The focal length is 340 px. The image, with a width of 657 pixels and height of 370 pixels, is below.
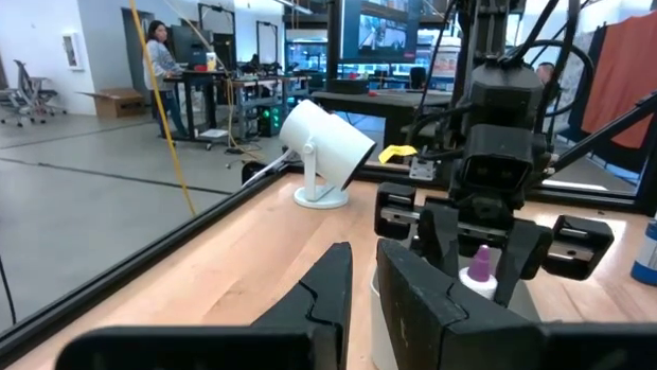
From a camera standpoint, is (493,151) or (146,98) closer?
(493,151)

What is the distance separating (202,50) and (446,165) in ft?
12.08

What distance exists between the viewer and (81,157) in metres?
3.56

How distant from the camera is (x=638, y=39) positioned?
3028 mm

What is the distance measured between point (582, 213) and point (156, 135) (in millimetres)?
4896

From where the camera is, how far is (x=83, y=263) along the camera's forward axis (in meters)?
1.80

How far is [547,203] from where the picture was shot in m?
0.70

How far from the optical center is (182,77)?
11.796 feet

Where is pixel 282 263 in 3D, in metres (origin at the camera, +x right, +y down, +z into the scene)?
(-0.061, 0.103, 0.451)

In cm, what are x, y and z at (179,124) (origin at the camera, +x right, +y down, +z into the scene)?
(-175.1, -70.9, 403.0)

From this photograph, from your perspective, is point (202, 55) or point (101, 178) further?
point (202, 55)

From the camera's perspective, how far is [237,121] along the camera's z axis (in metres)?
4.22

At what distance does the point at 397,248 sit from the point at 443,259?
0.601ft

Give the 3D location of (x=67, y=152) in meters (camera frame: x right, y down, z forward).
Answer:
(-2.873, -0.361, 3.743)

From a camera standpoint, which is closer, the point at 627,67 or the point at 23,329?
the point at 23,329

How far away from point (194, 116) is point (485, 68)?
4.44 metres

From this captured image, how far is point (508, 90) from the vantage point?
0.955ft

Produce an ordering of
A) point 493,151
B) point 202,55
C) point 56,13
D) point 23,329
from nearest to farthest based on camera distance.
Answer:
point 493,151, point 23,329, point 202,55, point 56,13

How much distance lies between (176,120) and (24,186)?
161.3 centimetres

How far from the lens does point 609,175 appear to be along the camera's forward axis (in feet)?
10.38

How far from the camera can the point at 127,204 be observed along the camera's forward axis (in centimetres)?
254.4

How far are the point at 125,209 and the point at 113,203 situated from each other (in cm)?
17.2

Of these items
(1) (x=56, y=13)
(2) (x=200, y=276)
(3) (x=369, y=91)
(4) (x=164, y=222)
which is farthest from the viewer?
(1) (x=56, y=13)
